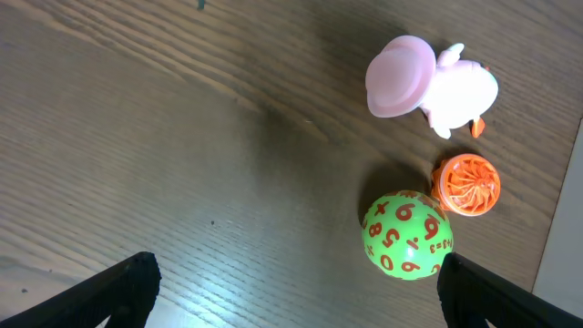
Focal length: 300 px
Prompt: If the green ball were pushed farther away from the gripper in the camera view, which side of the gripper would it end up on, right or left?
Response: right

Prompt: To come at the green ball from its side facing away from the gripper, should you approach it from its left or right, in the camera's view?
Response: right

